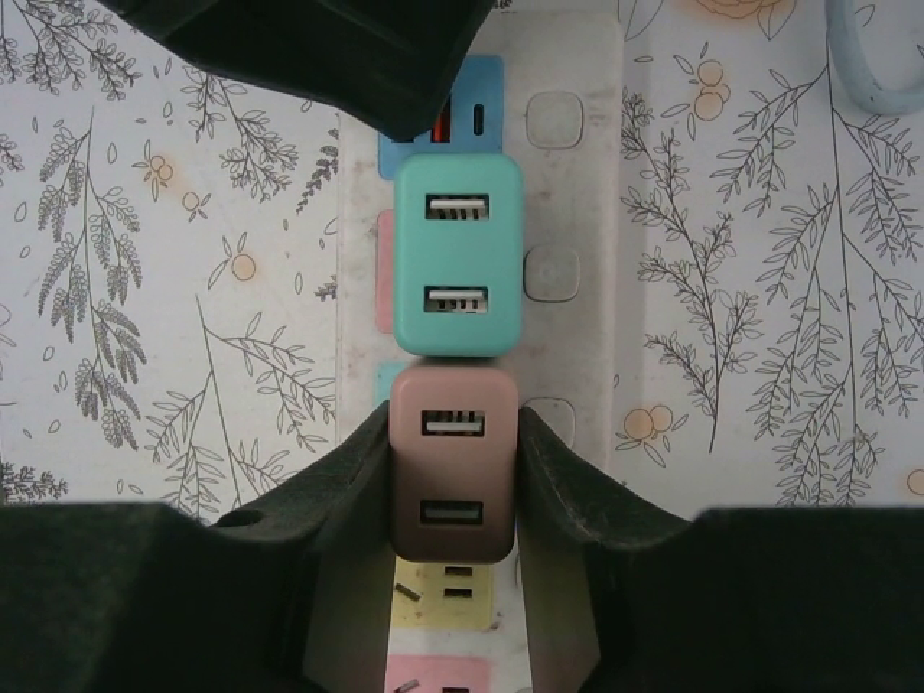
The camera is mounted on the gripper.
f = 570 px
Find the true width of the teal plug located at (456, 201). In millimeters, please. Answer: 25 millimeters
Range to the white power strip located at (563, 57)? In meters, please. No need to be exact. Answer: 0.15 meters
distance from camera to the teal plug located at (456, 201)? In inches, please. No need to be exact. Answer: 4 inches
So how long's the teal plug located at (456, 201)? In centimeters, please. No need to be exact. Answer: 4 centimeters
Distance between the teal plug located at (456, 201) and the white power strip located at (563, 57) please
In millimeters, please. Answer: 71 millimeters
